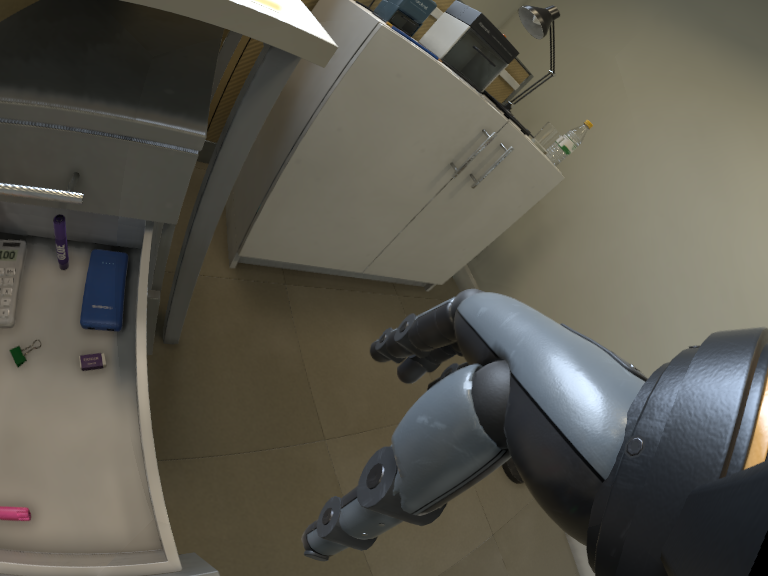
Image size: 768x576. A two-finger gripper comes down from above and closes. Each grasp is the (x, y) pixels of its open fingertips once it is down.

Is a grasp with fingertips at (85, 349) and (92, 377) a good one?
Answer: Yes

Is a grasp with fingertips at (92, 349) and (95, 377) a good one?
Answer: Yes

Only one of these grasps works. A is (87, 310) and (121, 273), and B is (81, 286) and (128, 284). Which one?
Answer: B

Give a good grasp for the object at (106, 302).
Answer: [[79, 288], [130, 293]]

